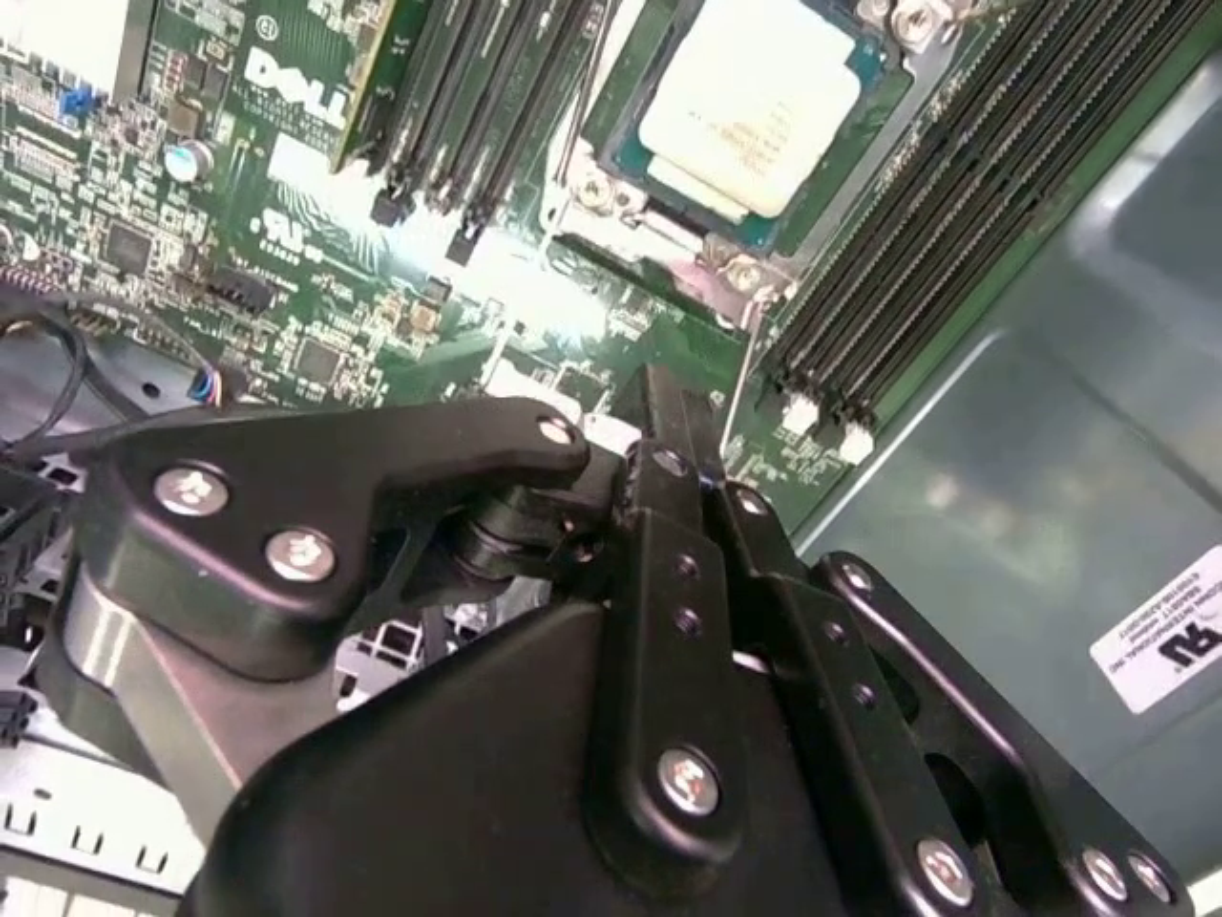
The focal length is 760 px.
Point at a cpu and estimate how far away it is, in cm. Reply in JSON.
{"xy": [749, 106], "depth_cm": 18.2}
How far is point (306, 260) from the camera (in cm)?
21.3
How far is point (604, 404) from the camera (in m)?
0.236
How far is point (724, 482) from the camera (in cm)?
13.8
